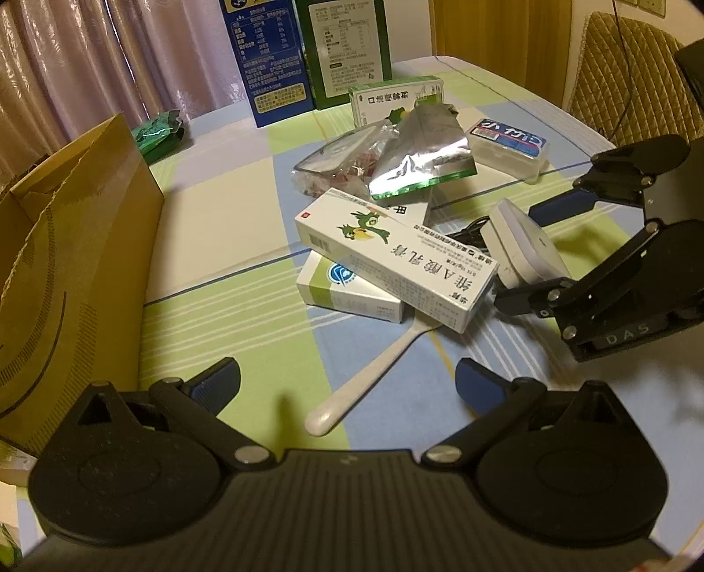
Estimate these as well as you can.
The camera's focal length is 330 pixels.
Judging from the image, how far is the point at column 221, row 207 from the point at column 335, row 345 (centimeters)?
approx. 19.7 centimeters
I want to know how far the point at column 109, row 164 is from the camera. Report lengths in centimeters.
approx. 21.5 centimeters
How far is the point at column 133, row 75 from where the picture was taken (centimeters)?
approx. 86.9 centimeters
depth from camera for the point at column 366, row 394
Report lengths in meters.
approx. 0.173 meters
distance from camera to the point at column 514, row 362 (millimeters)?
approx. 170 millimeters
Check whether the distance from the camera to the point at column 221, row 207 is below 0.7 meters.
yes
